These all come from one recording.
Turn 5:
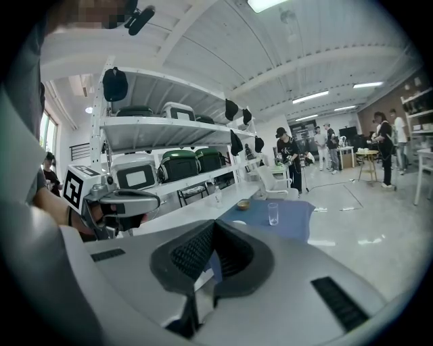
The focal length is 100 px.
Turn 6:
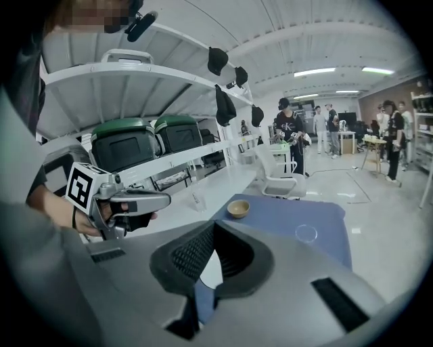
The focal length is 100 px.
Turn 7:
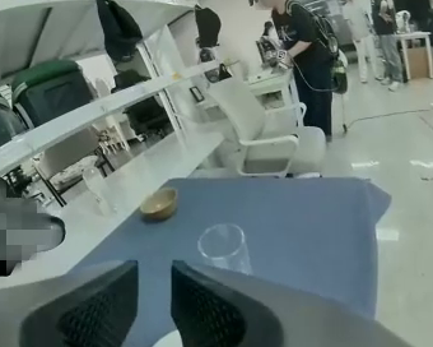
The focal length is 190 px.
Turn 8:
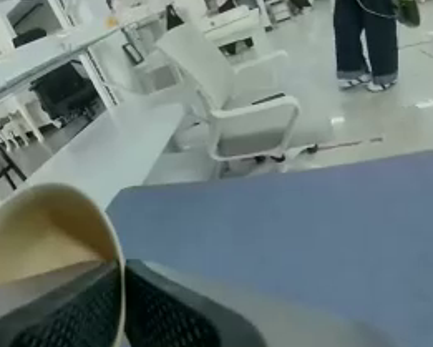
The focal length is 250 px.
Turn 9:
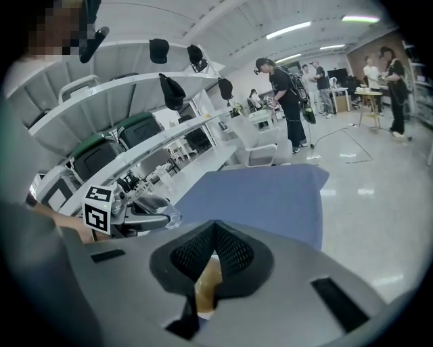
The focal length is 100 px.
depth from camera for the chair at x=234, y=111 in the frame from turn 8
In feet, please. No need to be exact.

3 feet

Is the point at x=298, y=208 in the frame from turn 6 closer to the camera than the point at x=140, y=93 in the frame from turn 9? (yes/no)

yes

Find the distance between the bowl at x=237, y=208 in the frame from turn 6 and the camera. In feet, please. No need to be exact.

2 feet

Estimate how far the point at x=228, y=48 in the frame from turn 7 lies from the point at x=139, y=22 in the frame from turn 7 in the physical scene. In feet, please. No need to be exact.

13 feet

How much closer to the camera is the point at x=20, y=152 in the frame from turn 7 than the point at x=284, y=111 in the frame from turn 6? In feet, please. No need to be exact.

3 feet

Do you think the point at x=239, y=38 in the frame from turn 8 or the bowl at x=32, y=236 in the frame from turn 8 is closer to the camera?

the bowl at x=32, y=236 in the frame from turn 8

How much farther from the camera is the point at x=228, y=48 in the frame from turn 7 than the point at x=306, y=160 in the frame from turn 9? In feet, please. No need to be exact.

10 feet

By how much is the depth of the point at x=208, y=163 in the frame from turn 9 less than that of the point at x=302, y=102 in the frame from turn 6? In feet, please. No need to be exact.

8 feet

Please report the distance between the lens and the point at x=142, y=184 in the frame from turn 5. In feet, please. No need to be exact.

2 feet

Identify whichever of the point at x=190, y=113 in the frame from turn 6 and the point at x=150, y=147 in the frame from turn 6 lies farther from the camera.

the point at x=190, y=113 in the frame from turn 6

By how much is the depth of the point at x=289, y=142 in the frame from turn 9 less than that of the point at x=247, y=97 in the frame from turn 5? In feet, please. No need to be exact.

6 feet

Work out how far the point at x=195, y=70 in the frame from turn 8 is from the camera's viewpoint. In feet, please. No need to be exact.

3 feet

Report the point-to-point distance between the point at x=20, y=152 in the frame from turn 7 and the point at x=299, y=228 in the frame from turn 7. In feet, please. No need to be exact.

2 feet

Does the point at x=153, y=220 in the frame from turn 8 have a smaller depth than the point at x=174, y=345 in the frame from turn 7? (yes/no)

no

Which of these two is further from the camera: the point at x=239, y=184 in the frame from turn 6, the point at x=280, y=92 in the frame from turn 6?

the point at x=280, y=92 in the frame from turn 6

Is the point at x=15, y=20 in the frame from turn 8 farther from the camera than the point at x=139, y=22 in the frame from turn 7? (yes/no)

yes

